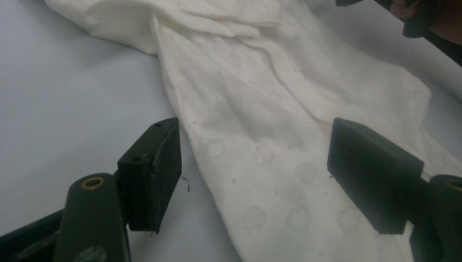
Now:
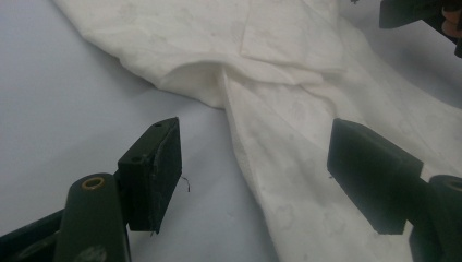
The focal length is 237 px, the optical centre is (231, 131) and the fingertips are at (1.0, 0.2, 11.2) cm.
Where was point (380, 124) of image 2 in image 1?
[314, 73]
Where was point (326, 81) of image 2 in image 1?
[262, 34]
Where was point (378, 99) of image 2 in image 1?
[311, 50]
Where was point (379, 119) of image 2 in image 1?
[312, 68]
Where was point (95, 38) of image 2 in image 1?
out of view
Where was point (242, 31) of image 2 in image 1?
out of view
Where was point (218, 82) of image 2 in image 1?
[150, 27]
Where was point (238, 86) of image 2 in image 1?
[170, 32]
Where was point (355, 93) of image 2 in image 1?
[291, 46]
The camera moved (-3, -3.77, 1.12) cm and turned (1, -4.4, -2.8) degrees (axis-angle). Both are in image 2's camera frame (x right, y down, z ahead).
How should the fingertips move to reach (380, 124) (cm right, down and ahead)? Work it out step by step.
In image 1: (314, 73)
Lens distortion: small
Without the rotation = (314, 73) rotated by (-1, 4.4, 2.8) degrees = (337, 80)
Shift in y = 80 - 124 = -44 px
Pixels from centre = 80 - 131 = -51 px
Depth = (focal length * move down - pixels from centre * move ahead) / shift = (237 * (-3.77) - (-51) * 1.12) / (-44) = (-893.49 - (-57.12)) / (-44) = -836.37 / (-44) = 19.0 cm
Right of the camera ~ 12.1 cm
Down from the camera ~ -0.5 cm
From the fingertips = (right, down, depth) - fingertips = (12.1, -0.5, 19.0) - (1.0, 0.2, 11.2) = (11.1, -0.7, 7.8) cm
Is that point where the fingertips would close? no
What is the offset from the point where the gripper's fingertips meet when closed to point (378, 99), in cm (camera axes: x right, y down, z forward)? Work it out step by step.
In image 1: (311, 50)
Lens distortion: small
Without the rotation = (311, 50) rotated by (-1, 4.4, 2.8) degrees = (335, 57)
Shift in x = 335 - 378 = -43 px
Pixels from centre = 335 - 231 = 104 px
Depth = (focal length * move right - pixels from centre * move ahead) / shift = (237 * (-3) - 104 * 1.12) / (-43) = (-711 - 116.48) / (-43) = -827.48 / (-43) = 19.2 cm
Right of the camera ~ 12.1 cm
Down from the camera ~ -2.5 cm
From the fingertips = (right, down, depth) - fingertips = (12.1, -2.5, 19.2) - (1.0, 0.2, 11.2) = (11.1, -2.7, 8.0) cm
Is that point where the fingertips would close? no
